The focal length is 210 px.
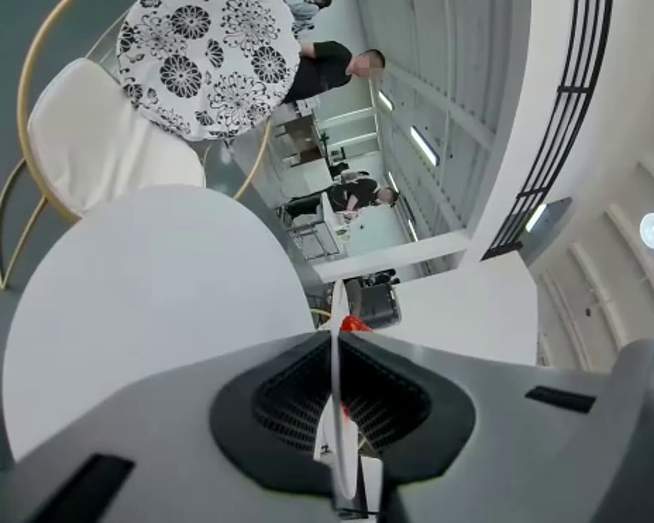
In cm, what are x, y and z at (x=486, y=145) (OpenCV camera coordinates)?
(169.8, -116.6, 170.1)

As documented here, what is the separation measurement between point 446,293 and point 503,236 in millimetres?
1467

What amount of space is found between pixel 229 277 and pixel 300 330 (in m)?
0.22

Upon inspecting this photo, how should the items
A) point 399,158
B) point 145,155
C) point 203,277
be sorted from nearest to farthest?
1. point 203,277
2. point 145,155
3. point 399,158

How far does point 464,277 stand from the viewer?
329.9 centimetres

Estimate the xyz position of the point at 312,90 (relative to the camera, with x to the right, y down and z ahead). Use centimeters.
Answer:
(-11.7, -124.7, 126.1)

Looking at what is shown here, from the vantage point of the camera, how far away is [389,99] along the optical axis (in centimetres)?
381.9

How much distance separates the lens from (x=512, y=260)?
3.19 meters

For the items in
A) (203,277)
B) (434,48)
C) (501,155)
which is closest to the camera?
(203,277)

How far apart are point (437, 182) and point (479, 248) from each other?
1606mm

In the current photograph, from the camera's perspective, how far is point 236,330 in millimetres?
253

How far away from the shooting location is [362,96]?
394.8cm

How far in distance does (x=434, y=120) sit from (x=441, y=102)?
0.63m

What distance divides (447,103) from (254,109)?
3.08 metres

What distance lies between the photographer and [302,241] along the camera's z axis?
286.6 centimetres

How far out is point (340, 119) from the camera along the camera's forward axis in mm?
4239

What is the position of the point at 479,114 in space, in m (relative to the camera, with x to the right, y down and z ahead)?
(1.794, -1.645, 1.772)

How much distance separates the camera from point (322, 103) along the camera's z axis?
161.12 inches

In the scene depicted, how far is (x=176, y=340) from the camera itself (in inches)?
6.62

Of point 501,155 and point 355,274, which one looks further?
point 355,274

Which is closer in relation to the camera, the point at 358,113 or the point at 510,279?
the point at 510,279

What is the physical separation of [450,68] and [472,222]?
2.06m

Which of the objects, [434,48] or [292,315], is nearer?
[292,315]
